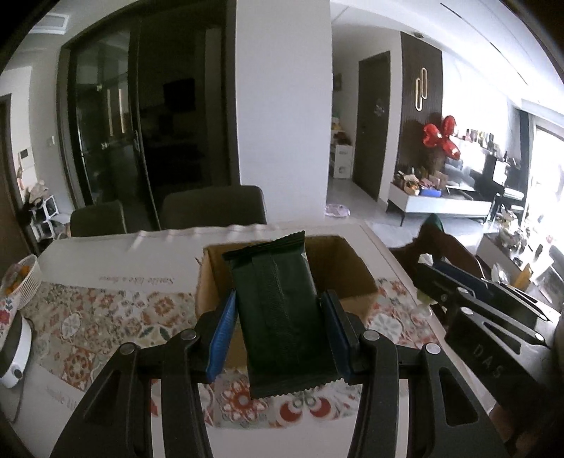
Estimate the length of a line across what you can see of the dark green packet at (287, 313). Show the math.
True span ≈ 4.4 cm
Edges: (241, 325), (320, 306)
Span in pixels = √((320 − 241)² + (325 − 306)²) = 81 px
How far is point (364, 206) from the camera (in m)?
2.59
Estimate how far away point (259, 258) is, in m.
0.13
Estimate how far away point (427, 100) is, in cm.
167.2
